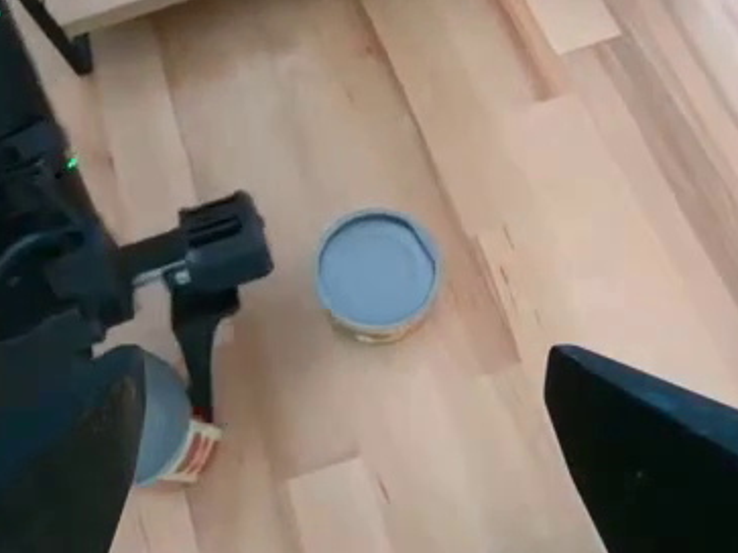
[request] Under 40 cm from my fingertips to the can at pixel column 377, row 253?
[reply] yes
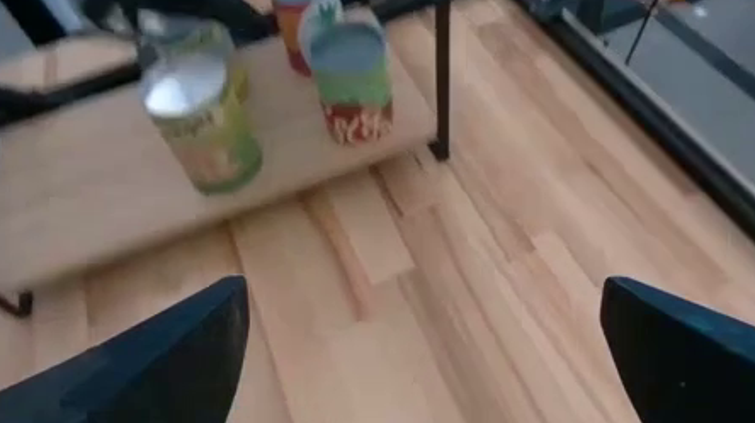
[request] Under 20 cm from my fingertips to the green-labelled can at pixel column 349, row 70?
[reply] no
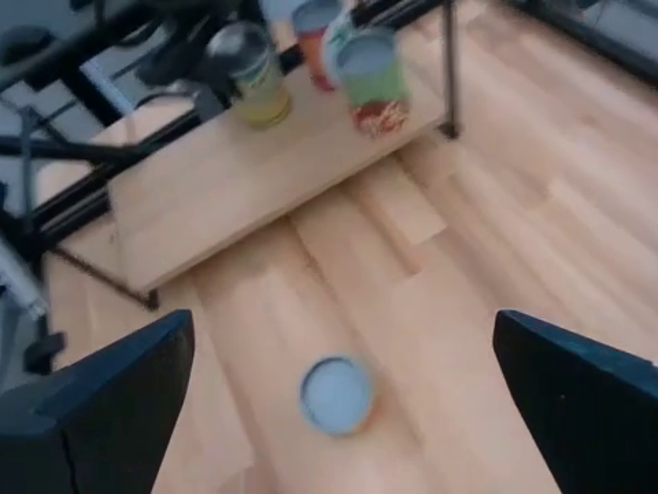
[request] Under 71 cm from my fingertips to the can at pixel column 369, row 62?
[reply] yes
